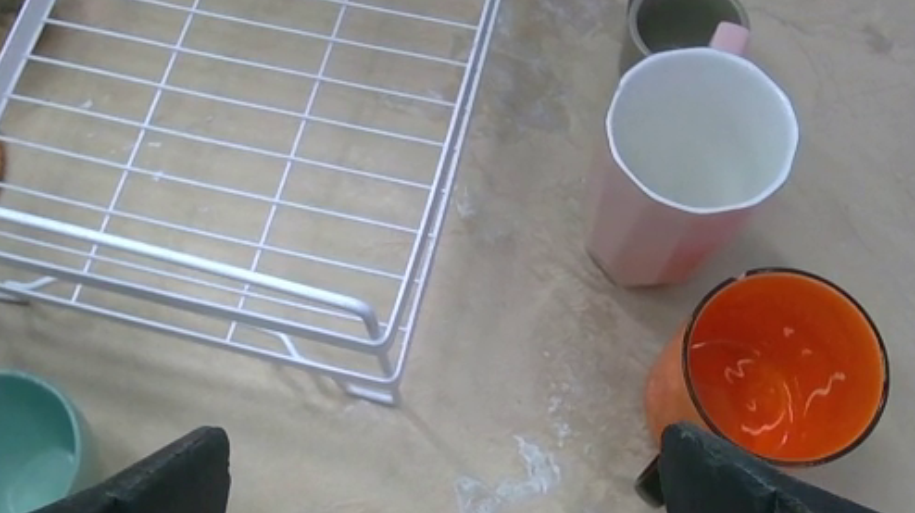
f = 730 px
With the gripper opened to 10 centimetres, will the pink mug at pixel (x=701, y=126) fit between the fingers?
A: Yes B: No
A

i need the depth for the pink mug at pixel (x=701, y=126)
A: 22 centimetres B: 34 centimetres
B

What depth would a depth sensor at the camera report for the dish rack?
A: 82 centimetres B: 44 centimetres C: 153 centimetres D: 285 centimetres
B

